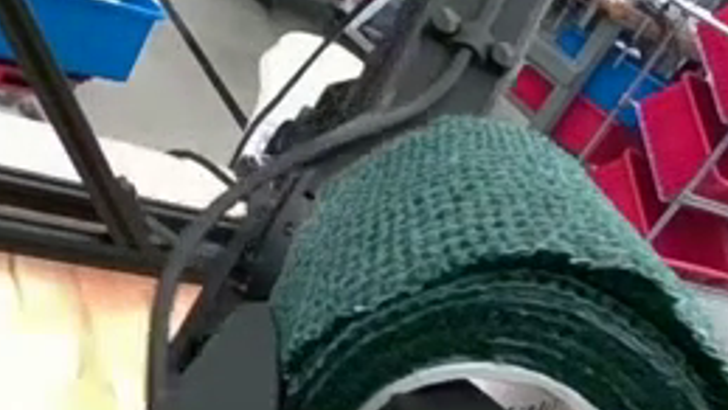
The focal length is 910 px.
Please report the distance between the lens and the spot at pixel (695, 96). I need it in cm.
Somewhere near 320 cm.
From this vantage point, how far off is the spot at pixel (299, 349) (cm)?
9 cm.
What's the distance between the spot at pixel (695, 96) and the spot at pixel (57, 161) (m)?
I'd say 2.88 m.
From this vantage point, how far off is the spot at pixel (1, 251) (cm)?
Estimated at 55 cm.
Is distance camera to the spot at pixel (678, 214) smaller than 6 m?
yes
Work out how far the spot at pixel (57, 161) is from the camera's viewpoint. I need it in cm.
It's roughly 66 cm from the lens.
